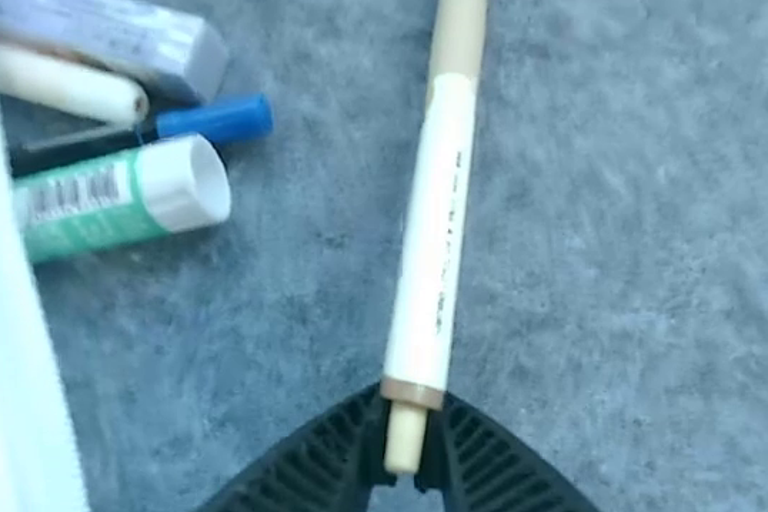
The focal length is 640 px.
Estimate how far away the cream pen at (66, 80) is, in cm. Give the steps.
Actual span ≈ 1.2 cm
Edge pixels: (58, 109), (72, 61)
Apparent span = sqrt((72 - 58)^2 + (109 - 61)^2) = 50 px
Depth = focal length * actual span / apparent span = 640 * 1.2 / 50 = 15.4 cm
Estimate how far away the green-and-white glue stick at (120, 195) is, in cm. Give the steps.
Actual span ≈ 2.0 cm
Edge pixels: (110, 154), (132, 241)
Apparent span = sqrt((132 - 110)^2 + (241 - 154)^2) = 90 px
Depth = focal length * actual span / apparent span = 640 * 2.0 / 90 = 14.2 cm
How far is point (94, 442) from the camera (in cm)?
15.0
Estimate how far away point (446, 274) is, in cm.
12.1
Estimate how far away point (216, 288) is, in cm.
15.4
